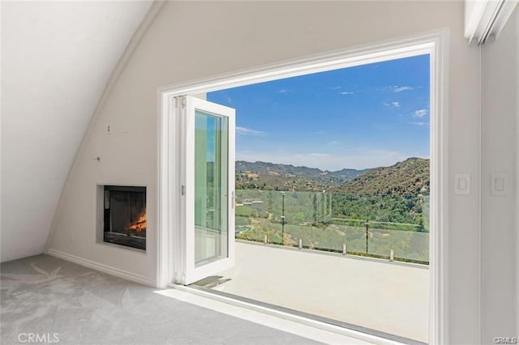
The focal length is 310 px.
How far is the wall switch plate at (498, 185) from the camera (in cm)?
169.9
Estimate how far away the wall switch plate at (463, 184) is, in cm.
179.8
